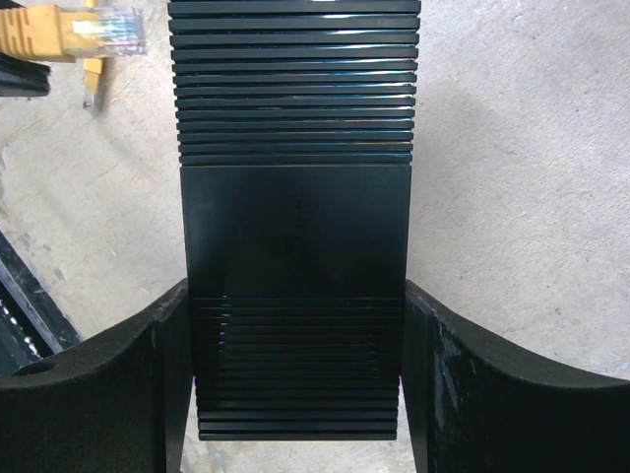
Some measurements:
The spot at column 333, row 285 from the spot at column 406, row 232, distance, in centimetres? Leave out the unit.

2.6

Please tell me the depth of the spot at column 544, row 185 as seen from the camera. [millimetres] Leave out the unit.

183

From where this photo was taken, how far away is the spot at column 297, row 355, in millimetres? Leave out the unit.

133

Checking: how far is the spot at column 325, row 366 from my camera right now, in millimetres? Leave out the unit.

134

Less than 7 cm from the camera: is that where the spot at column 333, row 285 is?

Nope

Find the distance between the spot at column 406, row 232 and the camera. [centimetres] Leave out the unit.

12.5

